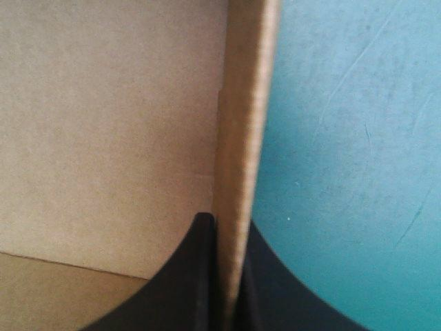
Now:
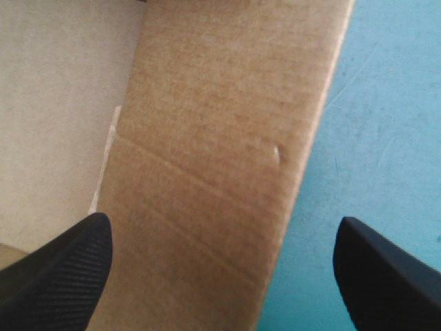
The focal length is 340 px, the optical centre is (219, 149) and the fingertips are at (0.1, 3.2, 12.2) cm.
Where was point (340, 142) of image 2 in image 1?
[369, 105]
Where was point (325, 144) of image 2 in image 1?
[352, 109]
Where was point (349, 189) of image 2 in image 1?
[383, 157]
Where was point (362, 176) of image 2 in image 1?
[397, 141]
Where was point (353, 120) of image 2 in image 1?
[382, 79]
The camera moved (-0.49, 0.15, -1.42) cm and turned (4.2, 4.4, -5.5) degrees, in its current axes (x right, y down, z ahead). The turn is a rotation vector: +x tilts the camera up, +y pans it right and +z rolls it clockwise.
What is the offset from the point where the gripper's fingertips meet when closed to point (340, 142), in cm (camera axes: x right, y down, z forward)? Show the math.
Match in image 1: (369, 105)
Lens distortion: small
Corrected for the turn = (369, 105) rotated by (-4.2, -4.4, 5.5) degrees = (340, 144)
Disparity in y = 144 - 142 = 2 px, too small to triangulate
Depth by eye ≈ 20.8 cm
Right of the camera = (x - centre x) · depth / focal length = (340 - 219) · 20.8 / 340 = 7.4 cm
Down from the camera = (y - centre y) · depth / focal length = (142 - 149) · 20.8 / 340 = -0.4 cm
Offset = (right, down, depth) - fingertips = (7.4, -0.4, 20.8) - (0.1, 3.2, 12.2) = (7.3, -3.6, 8.6) cm
Between the fingers? no
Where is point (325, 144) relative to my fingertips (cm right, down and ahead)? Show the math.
Match in image 1: (352, 109)
Lens distortion: small
Corrected for the turn = (352, 109) rotated by (-4.2, -4.4, 5.5) degrees = (324, 146)
Disparity in y = 146 - 144 = 2 px, too small to triangulate
Depth by eye ≈ 20.8 cm
Right of the camera = (x - centre x) · depth / focal length = (325 - 219) · 20.8 / 340 = 6.5 cm
Down from the camera = (y - centre y) · depth / focal length = (144 - 149) · 20.8 / 340 = -0.3 cm
Offset = (right, down, depth) - fingertips = (6.5, -0.3, 20.8) - (0.1, 3.2, 12.2) = (6.4, -3.5, 8.6) cm
Between the fingers? no
